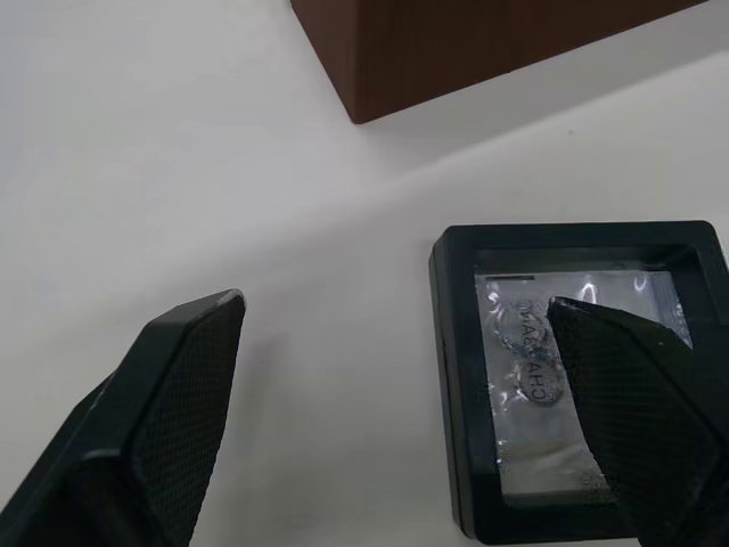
Pixel column 493, row 63 sits 13.3 cm from the camera.
Pixel column 519, row 259 sits 11.0 cm from the camera.
Pixel column 390, row 19 sits 10.1 cm from the camera.
Pixel column 434, row 362 sits 10.8 cm from the camera.
Pixel column 119, row 370 sits 6.2 cm from the camera.
Pixel column 563, row 489 sits 9.8 cm from the camera.
Pixel column 230, row 348 lies at a distance from pixel column 563, row 489 of about 7.9 cm.
The camera is separated from pixel column 230, row 348 by 8.8 cm.
